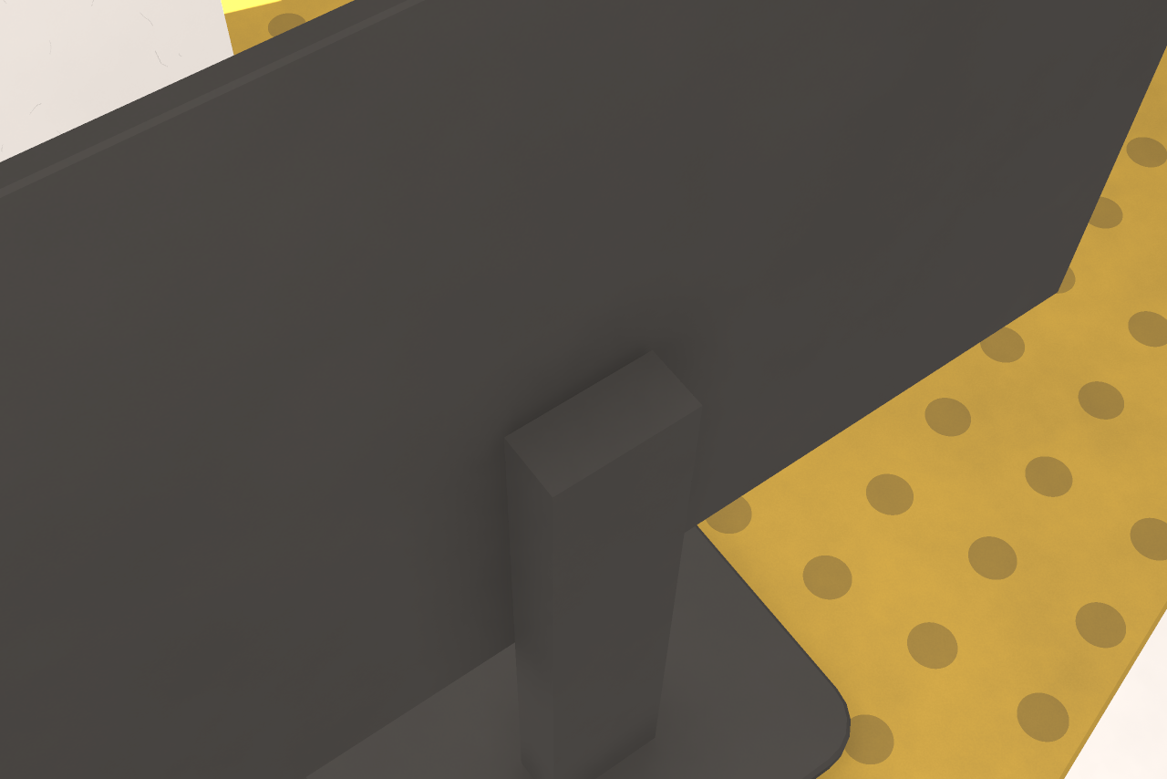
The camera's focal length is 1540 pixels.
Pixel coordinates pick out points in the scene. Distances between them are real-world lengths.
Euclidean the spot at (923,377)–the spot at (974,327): 3 cm.
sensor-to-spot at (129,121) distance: 29 cm.
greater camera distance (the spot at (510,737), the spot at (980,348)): The spot at (980,348).
